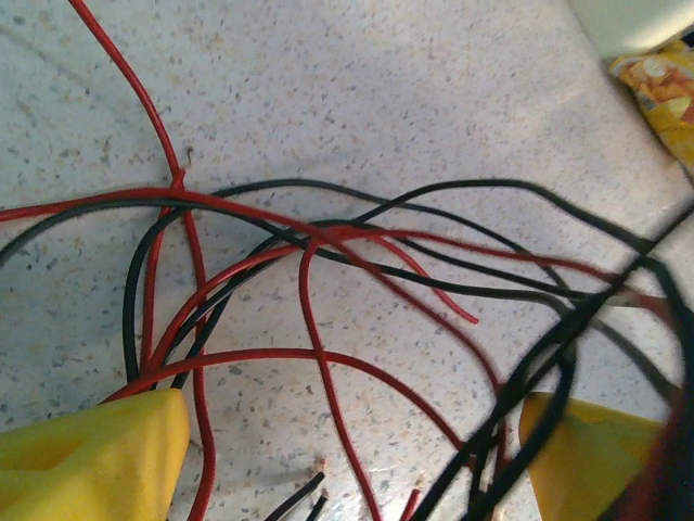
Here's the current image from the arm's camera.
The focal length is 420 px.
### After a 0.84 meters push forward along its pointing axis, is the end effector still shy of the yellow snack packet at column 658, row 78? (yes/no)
No.

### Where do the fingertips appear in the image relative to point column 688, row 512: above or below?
The fingertips appear above point column 688, row 512 in the image.

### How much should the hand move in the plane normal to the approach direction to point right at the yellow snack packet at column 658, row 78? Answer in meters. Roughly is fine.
It's 0.27 meters right and 0.05 meters up.

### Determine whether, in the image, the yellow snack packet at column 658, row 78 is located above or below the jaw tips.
The yellow snack packet at column 658, row 78 appears above the jaw tips in the image.

